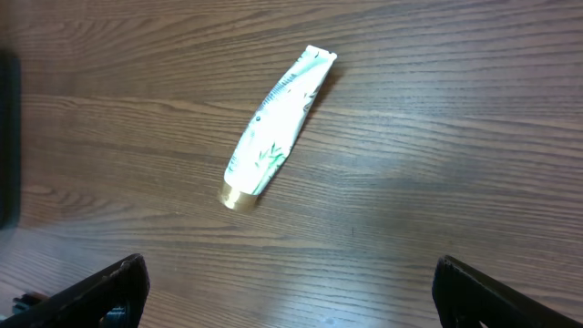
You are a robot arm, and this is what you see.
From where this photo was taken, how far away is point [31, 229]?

About 0.535 meters.

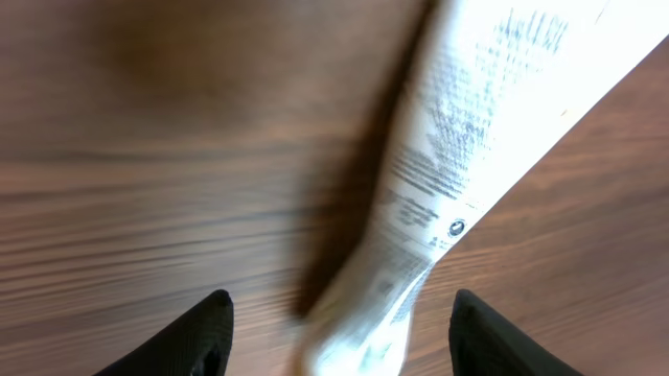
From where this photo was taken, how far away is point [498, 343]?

About 0.065 meters.

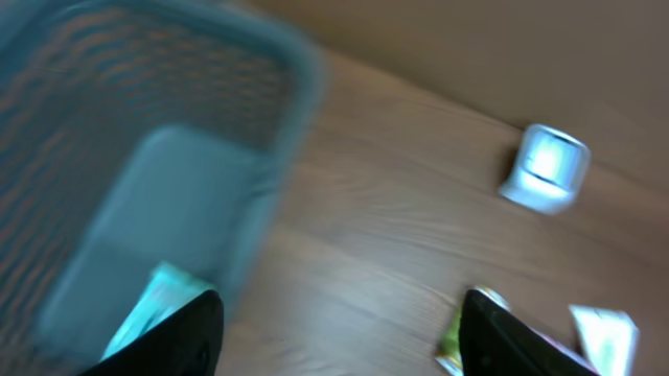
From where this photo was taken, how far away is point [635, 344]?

About 0.570 meters.

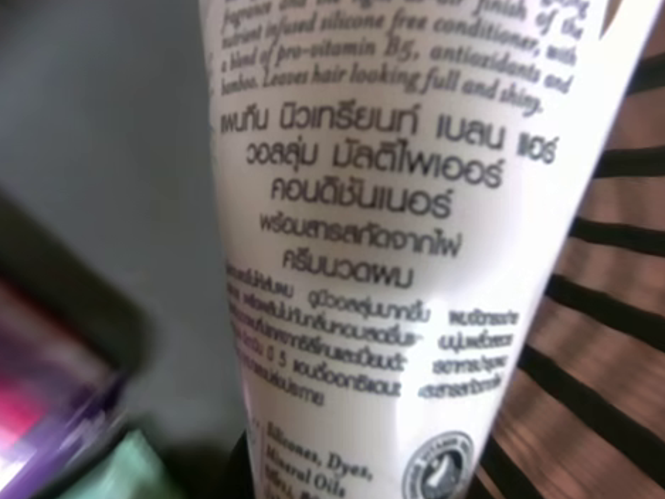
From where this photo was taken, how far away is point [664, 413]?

About 0.131 meters.

